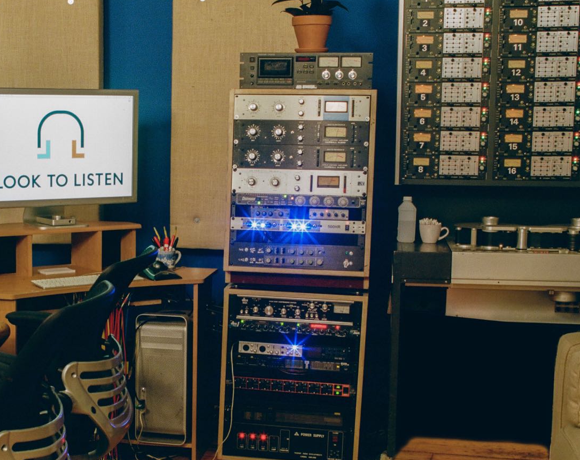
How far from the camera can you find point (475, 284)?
3519mm

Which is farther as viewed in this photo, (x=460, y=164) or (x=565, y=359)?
(x=460, y=164)

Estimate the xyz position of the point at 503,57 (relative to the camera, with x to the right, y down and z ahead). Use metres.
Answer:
(0.79, -0.64, 3.70)

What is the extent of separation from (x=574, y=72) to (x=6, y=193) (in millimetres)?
2170

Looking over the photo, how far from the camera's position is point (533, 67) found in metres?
3.71

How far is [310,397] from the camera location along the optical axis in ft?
11.5

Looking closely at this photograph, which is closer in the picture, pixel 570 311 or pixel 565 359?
pixel 565 359

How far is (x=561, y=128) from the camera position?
3723 millimetres

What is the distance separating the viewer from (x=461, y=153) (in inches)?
147

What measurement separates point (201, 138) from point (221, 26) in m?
0.46

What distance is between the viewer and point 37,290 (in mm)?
3228

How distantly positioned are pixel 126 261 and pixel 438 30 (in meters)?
1.72

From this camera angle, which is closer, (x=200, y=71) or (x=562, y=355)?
(x=562, y=355)

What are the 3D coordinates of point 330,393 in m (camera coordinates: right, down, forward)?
(0.15, 0.61, 3.49)

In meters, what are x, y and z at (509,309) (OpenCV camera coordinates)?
(0.82, 0.31, 3.65)

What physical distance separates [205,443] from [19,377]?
2049 mm

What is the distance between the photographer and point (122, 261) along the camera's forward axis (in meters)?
2.55

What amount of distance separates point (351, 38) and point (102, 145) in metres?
1.16

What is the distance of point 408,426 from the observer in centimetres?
409

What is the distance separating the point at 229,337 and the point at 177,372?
25 cm

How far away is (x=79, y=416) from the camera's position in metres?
2.67
